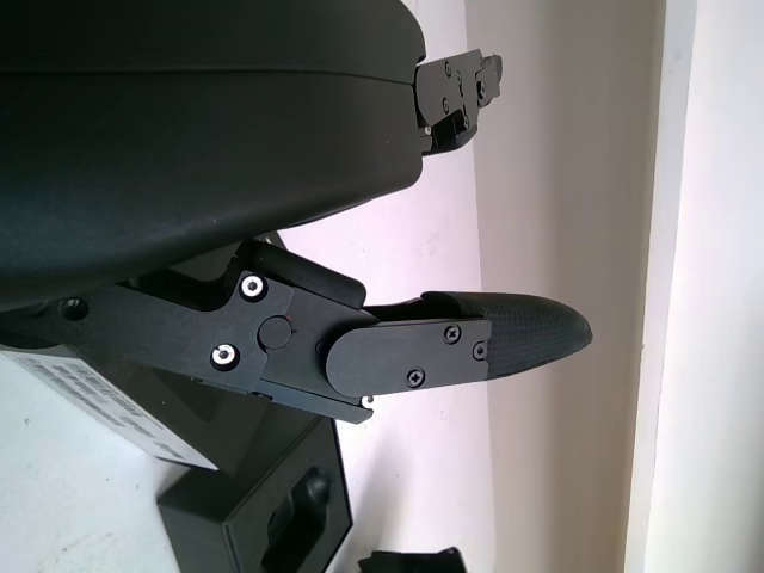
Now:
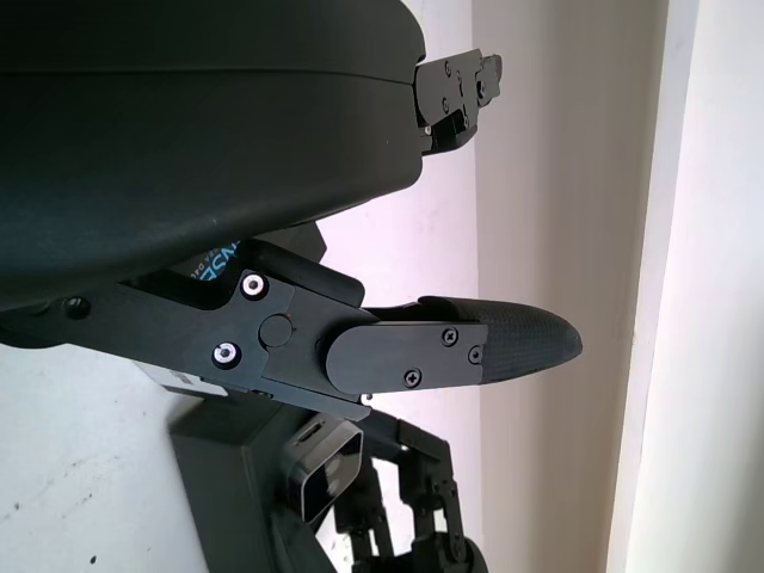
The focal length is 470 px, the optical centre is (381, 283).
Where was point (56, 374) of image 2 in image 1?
[44, 463]
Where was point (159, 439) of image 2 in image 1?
[151, 511]
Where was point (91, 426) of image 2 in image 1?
[81, 509]
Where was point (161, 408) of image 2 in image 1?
[153, 479]
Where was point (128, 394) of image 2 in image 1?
[118, 471]
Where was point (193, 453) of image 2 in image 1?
[185, 525]
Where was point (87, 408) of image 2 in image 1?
[77, 492]
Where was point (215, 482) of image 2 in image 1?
[207, 553]
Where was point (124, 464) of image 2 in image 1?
[116, 541]
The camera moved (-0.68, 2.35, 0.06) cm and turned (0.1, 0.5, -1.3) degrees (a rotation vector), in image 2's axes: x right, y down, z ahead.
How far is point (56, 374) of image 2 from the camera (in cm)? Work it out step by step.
Match in image 1: (44, 463)
Lens distortion: small
With the camera's turn undone = (44, 463) rotated by (-0.1, -0.5, 1.3) degrees = (33, 457)
Parallax in y = 457 - 374 = 83 px
Pixels from centre = 457 - 283 = 174 px
Depth = (focal length * move down - pixels from centre * move ahead) / parallax = (470 * 2.35 - 174 * 0.06) / 83 = (1104.5 - 10.44) / 83 = 1094.06 / 83 = 13.2 cm
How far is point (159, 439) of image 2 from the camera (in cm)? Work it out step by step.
Match in image 1: (151, 511)
Lens distortion: small
With the camera's turn undone = (151, 511) rotated by (-0.1, -0.5, 1.3) degrees = (141, 508)
Parallax in y = 508 - 439 = 69 px
Pixels from centre = 508 - 283 = 225 px
Depth = (focal length * move down - pixels from centre * move ahead) / parallax = (470 * 2.35 - 225 * 0.06) / 69 = (1104.5 - 13.5) / 69 = 1091 / 69 = 15.8 cm
